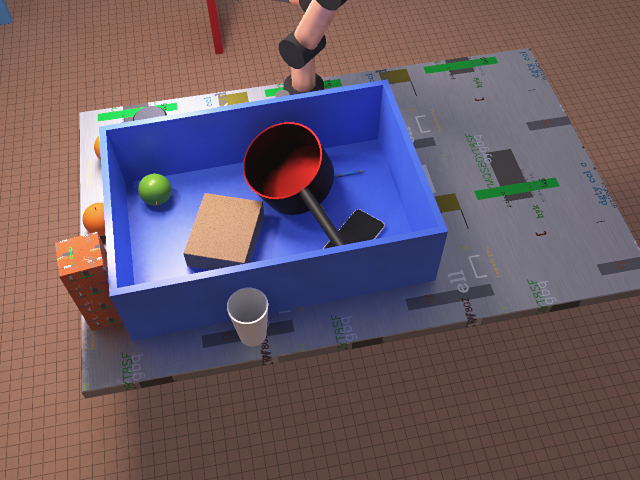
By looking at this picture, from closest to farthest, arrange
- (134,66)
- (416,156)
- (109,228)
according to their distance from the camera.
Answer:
(109,228)
(416,156)
(134,66)

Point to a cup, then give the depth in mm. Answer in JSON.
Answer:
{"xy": [249, 310], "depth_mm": 1310}

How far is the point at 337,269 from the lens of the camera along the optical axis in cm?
128.0

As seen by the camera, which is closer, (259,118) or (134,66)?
(259,118)

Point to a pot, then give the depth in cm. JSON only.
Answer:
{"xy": [289, 170], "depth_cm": 150.9}

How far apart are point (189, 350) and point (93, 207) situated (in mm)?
365

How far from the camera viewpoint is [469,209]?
149.5 centimetres

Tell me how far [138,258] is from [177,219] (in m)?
0.119

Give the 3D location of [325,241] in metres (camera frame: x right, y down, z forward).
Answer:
(0.011, 0.003, 1.448)

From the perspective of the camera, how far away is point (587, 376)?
1.934 metres

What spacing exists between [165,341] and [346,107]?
614 millimetres

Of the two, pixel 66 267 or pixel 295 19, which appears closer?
pixel 66 267

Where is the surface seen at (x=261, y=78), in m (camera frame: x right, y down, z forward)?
(-0.217, -0.600, 2.603)

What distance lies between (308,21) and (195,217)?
47.3cm

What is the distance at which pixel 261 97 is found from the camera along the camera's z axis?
5.536 ft

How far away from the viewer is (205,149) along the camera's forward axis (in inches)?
59.37

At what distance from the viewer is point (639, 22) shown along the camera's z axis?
109.00 inches

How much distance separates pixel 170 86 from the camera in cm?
258.2

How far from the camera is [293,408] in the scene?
6.191 ft
